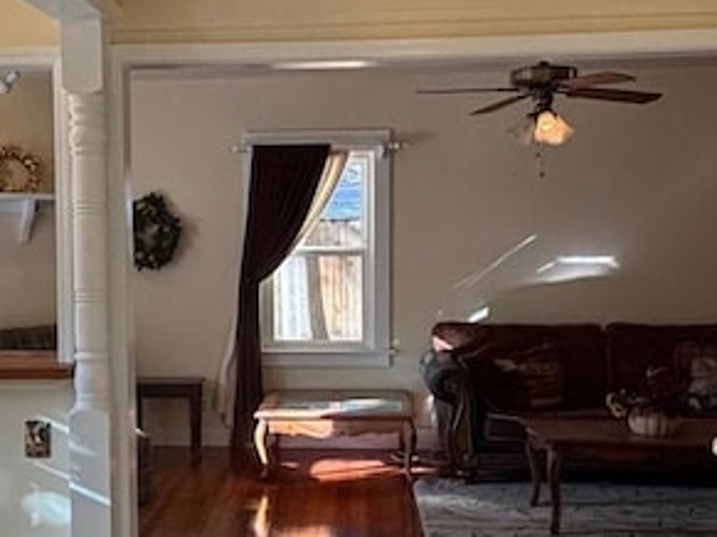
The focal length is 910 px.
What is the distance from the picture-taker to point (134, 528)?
3137mm

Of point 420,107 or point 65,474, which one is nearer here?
point 65,474

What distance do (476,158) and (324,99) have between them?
1.16 m

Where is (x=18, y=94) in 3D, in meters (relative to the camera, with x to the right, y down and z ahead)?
(-2.16, -1.10, 5.55)

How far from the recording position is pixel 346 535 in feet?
14.9

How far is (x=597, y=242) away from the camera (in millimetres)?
6571

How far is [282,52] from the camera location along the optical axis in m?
3.01

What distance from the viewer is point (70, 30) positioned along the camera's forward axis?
112 inches

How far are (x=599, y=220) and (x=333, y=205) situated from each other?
1863 mm

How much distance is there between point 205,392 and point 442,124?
255cm

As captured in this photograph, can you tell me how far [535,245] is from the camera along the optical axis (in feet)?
21.5

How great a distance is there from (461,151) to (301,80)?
1.24m

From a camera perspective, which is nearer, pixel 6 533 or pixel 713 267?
pixel 6 533

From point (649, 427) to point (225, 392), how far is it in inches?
115

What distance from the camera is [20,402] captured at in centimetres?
307

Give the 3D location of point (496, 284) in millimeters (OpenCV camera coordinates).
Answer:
(956, 112, 6537)

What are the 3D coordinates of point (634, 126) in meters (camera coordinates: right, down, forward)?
(1.90, -0.99, 6.56)

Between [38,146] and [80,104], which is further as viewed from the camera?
[38,146]

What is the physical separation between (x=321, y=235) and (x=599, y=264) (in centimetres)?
196

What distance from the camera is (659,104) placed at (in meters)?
6.53

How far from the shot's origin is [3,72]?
311 centimetres
